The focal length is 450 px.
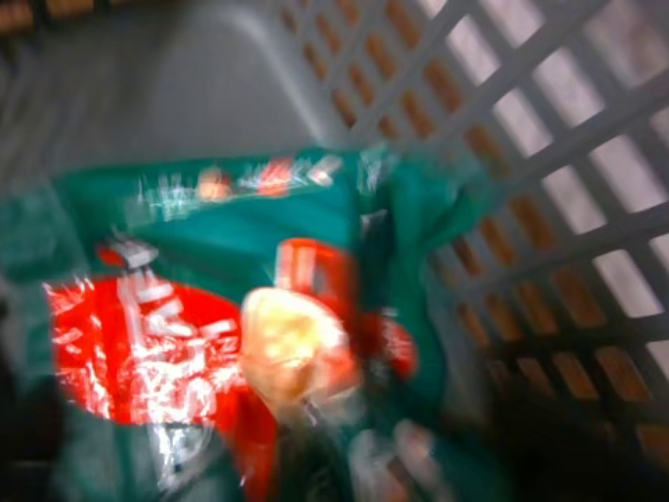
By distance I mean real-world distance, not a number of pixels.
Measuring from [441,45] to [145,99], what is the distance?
0.175 meters

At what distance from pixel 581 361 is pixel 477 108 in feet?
0.387

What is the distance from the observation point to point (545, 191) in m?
0.189

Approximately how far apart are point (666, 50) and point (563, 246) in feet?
0.254

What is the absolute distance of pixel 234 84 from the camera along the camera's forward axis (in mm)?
285

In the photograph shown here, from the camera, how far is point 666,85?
5.58 inches

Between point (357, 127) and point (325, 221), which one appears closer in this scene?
point (325, 221)

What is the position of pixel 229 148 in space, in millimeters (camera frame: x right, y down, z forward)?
(-65, -63, 273)

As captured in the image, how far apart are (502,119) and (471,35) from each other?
0.116ft

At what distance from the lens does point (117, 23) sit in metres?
0.269

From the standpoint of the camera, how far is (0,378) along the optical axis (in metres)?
0.201

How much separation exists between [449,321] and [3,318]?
24.1 cm

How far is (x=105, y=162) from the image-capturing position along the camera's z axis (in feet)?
0.821

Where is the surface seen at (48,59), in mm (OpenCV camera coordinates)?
(-173, -116, 254)

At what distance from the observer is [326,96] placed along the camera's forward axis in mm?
287

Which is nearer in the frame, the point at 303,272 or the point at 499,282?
the point at 303,272

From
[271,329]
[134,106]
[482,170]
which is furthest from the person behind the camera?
[134,106]

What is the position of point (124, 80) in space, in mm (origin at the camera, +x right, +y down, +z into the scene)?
(-129, -105, 265)

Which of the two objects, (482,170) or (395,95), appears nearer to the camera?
(482,170)

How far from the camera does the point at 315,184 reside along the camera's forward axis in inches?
6.99

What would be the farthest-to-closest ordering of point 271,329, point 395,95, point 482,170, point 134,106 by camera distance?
point 134,106
point 395,95
point 482,170
point 271,329

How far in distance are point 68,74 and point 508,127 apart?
246 mm

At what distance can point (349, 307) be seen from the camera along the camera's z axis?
0.166m
